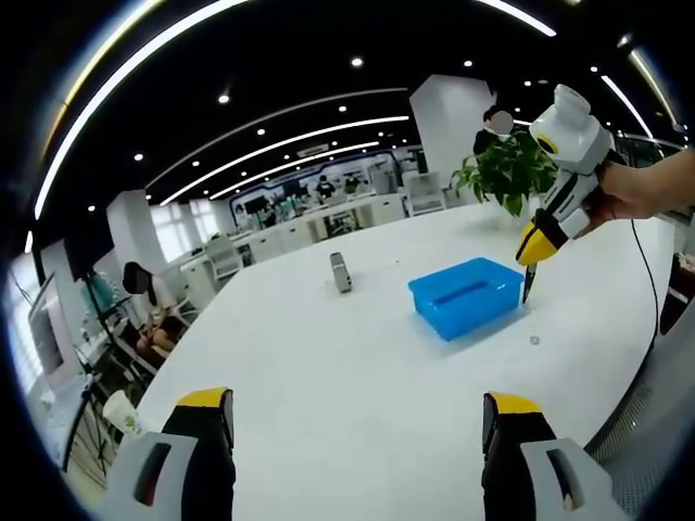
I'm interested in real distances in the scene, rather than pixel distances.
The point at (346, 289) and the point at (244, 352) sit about 11 in from each other.
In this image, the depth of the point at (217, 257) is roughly 99 in.
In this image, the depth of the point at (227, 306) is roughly 26 in.
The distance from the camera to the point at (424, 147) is 132 in.
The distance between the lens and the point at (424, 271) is 21 in.
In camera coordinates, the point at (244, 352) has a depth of 16 in.
